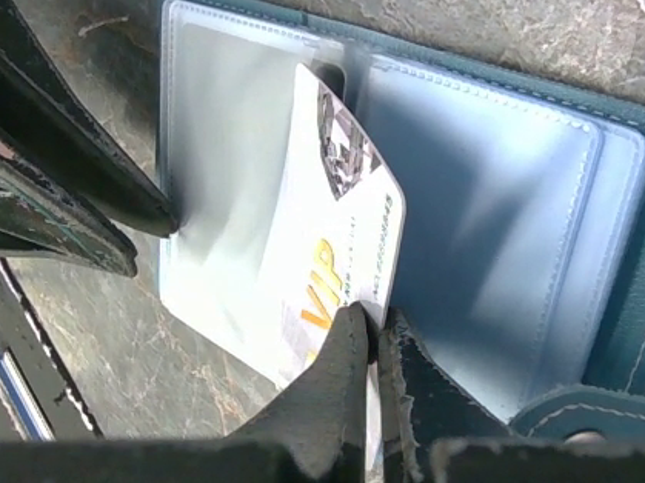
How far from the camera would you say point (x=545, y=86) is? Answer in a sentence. In this image, the depth of point (x=545, y=86) is roughly 4.7 in.
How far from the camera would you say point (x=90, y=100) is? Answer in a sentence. In this image, the depth of point (x=90, y=100) is roughly 9.8 in.
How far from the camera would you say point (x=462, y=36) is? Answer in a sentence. In this image, the depth of point (x=462, y=36) is roughly 5.3 in.
